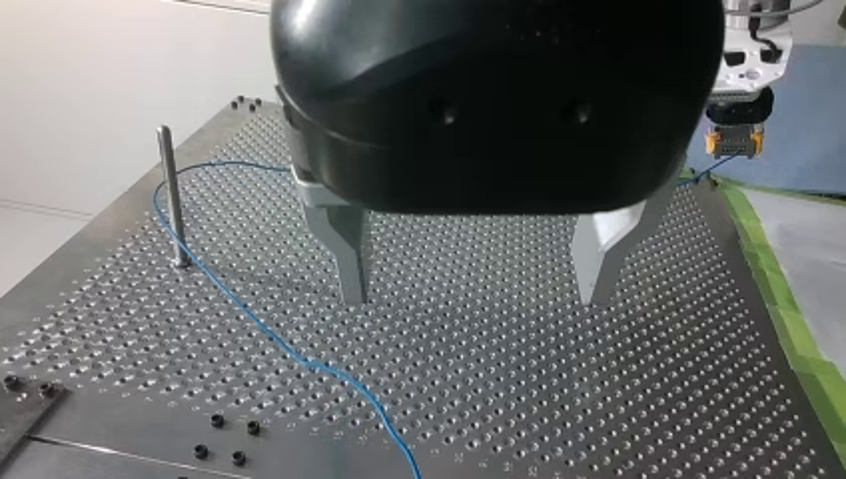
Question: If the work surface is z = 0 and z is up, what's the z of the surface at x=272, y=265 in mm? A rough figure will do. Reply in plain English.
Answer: Measured up from the work surface, the surface at x=272, y=265 is at 0 mm.

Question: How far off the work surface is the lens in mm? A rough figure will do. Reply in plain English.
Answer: The camera is 406 mm above the work surface.

